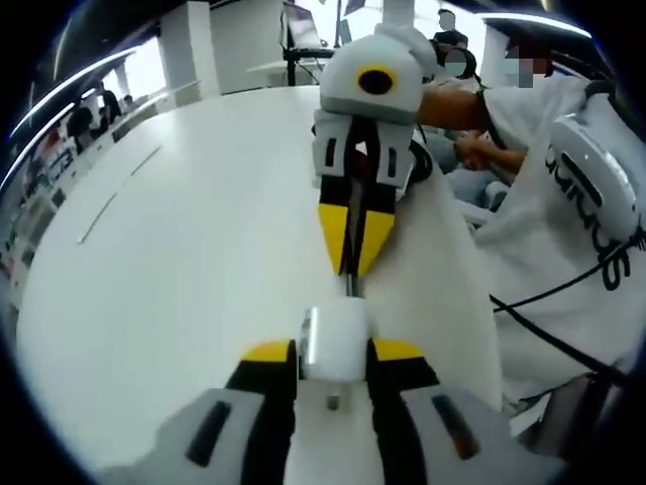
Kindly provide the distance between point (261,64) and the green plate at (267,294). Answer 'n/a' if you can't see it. n/a
